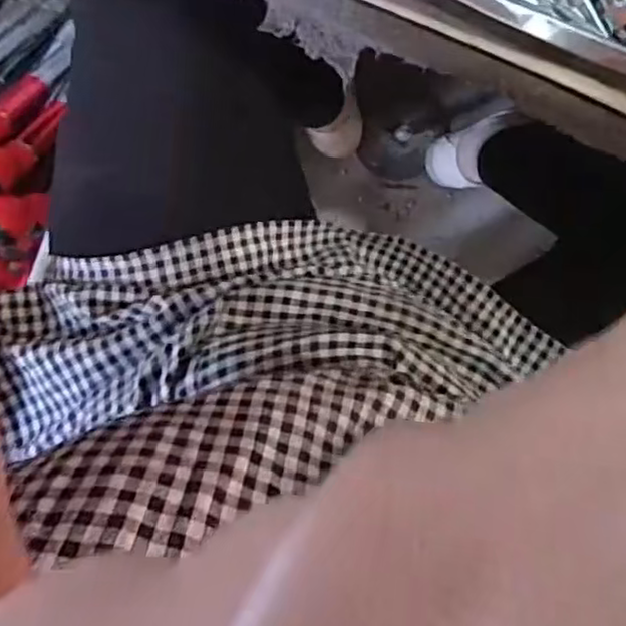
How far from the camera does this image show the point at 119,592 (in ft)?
1.503

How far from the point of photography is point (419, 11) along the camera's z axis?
0.307m

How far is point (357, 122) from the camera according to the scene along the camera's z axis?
855 millimetres

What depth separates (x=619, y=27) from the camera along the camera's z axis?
0.293m

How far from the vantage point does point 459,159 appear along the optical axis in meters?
0.816

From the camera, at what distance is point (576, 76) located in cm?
31.0

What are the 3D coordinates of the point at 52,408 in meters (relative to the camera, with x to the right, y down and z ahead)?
(-0.166, 0.053, 0.484)

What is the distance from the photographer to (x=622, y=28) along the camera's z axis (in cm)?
29.4

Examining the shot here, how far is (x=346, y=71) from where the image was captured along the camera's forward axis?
0.353 meters

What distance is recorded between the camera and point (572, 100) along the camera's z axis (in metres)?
0.318
